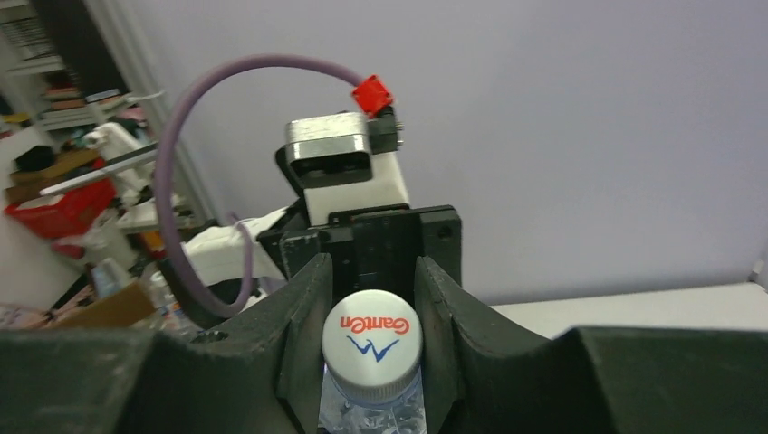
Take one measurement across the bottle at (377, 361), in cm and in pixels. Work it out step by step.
Actual span: about 2.8 cm
Edges: (325, 361), (418, 361)
Span in pixels = 418 - 325 = 93 px
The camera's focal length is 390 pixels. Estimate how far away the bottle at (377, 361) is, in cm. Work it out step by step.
Distance from the camera = focal length * actual span / span in pixels = 390 * 2.8 / 93 = 11.7 cm
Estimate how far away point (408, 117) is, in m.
0.614
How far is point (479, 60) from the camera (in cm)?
56.1
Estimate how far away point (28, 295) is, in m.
2.046
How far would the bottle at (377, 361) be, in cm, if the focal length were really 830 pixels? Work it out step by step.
Distance from the camera = focal length * actual span / span in pixels = 830 * 2.8 / 93 = 25.0 cm
